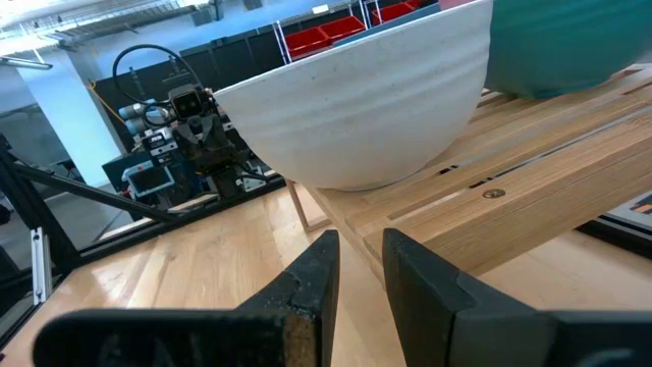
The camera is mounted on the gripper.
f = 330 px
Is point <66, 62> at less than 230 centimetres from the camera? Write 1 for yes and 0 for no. 0
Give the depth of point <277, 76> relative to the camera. 12.1 centimetres.
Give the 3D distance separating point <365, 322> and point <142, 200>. 271.2 centimetres.
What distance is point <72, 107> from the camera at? 460.5 centimetres.
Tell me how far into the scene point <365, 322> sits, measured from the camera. 31.6 centimetres.
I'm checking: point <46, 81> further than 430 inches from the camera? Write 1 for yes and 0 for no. 0
